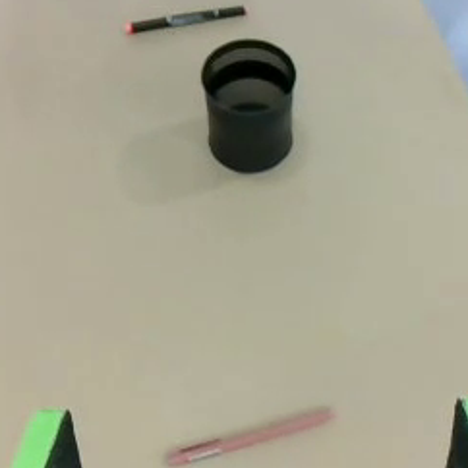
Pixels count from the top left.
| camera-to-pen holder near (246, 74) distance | 62.8 cm |
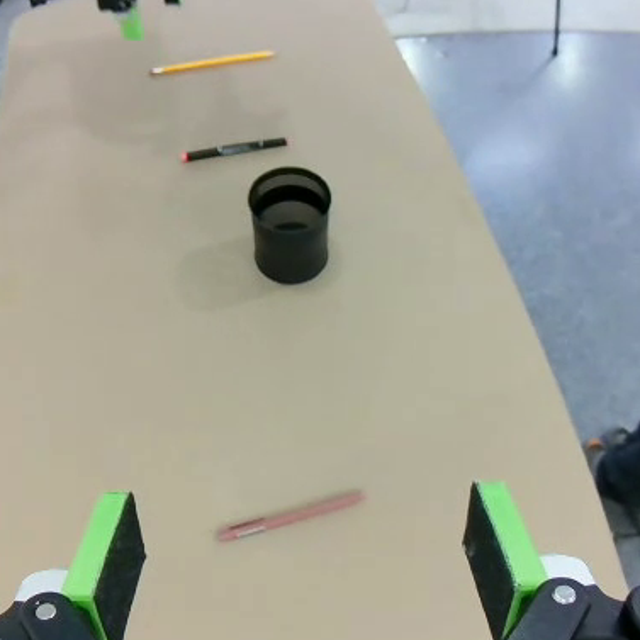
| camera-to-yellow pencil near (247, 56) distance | 83.6 cm |
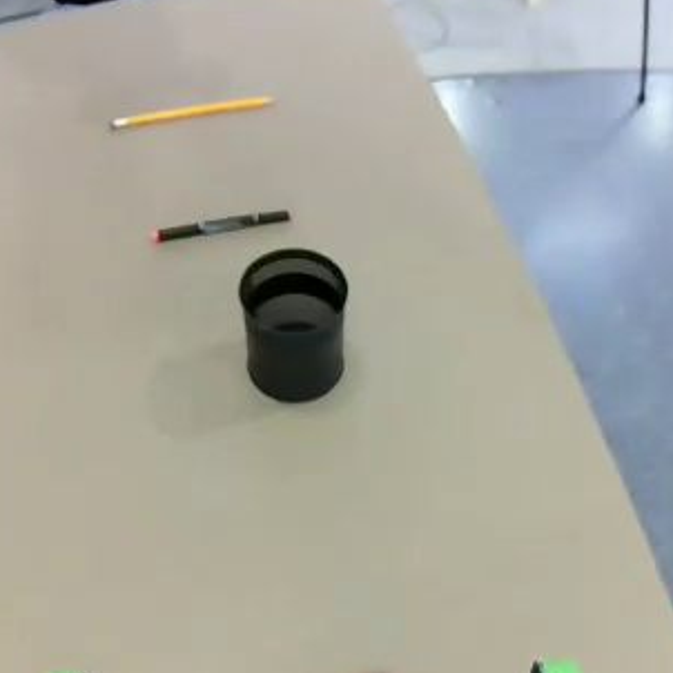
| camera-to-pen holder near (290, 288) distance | 62.8 cm |
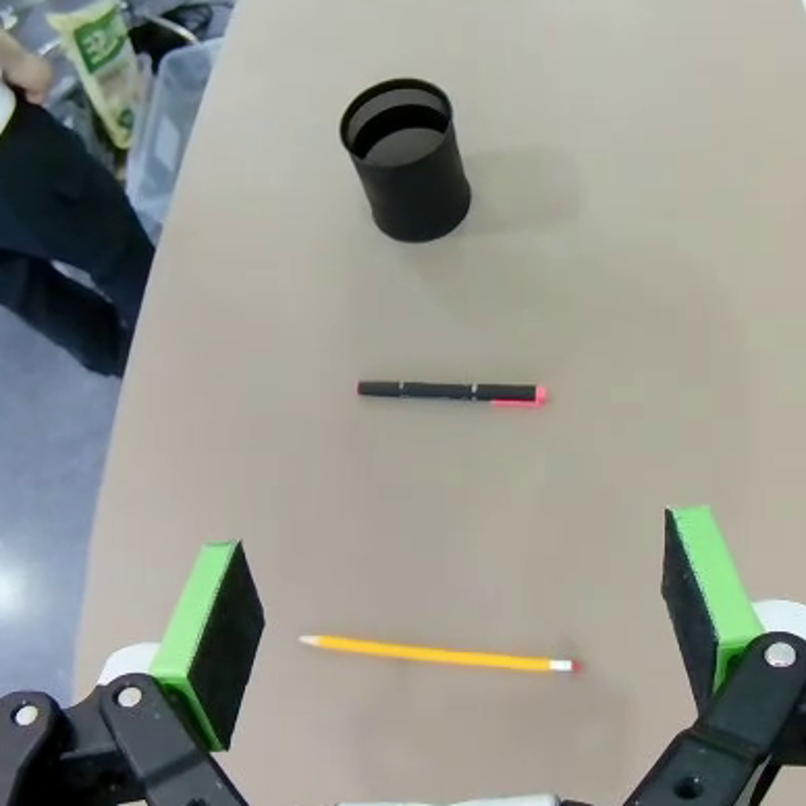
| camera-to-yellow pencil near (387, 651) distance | 45.8 cm |
